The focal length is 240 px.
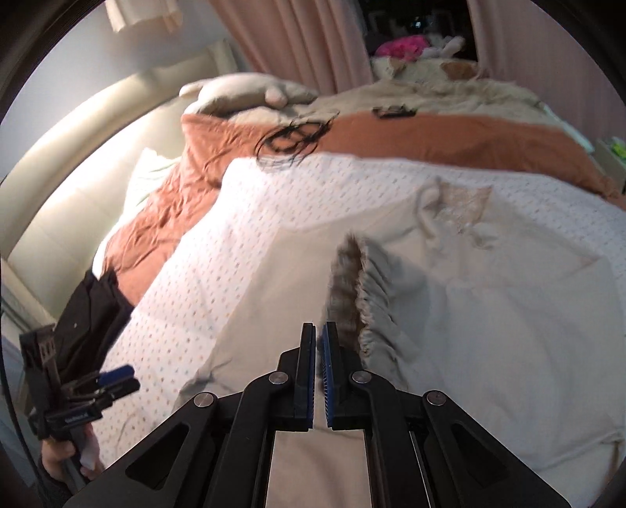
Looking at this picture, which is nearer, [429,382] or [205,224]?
[429,382]

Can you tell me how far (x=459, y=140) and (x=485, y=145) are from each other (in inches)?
2.49

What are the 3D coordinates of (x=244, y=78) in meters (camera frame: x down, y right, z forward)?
(-0.781, -0.292, 0.724)

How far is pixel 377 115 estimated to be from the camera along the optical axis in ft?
1.818

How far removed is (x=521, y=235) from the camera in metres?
0.291

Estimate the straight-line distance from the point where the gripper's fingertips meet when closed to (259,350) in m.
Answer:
0.204

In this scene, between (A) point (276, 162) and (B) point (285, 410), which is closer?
(B) point (285, 410)

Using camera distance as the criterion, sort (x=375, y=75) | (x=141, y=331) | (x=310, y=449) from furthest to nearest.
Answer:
(x=375, y=75) > (x=141, y=331) > (x=310, y=449)

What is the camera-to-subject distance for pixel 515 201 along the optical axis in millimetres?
341

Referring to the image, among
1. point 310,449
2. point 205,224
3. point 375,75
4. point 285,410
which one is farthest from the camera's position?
point 375,75

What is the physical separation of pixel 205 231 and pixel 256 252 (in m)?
0.202

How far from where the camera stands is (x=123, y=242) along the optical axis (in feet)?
1.953

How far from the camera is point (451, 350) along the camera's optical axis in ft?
0.775

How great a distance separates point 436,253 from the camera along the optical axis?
32.6 cm

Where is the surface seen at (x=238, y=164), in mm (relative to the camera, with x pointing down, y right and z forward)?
(-315, -230, 646)

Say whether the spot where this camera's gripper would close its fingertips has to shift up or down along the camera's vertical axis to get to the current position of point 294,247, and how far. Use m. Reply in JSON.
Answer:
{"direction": "up", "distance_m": 0.074}

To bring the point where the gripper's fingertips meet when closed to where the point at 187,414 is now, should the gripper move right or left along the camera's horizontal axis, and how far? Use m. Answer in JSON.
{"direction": "left", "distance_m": 0.039}

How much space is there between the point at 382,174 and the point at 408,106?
0.332 m

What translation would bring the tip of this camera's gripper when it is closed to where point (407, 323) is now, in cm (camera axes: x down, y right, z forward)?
(2.7, 10.8, 14.0)

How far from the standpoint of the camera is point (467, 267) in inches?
11.75

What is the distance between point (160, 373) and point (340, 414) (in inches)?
15.33

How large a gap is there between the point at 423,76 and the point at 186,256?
4.475 ft

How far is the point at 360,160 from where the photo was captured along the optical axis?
1.706ft

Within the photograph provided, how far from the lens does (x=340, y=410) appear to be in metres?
0.064

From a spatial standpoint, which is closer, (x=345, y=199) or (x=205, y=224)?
(x=345, y=199)

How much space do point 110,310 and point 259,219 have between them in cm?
42.3

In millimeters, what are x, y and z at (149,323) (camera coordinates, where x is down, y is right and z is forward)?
(111, -348, 409)
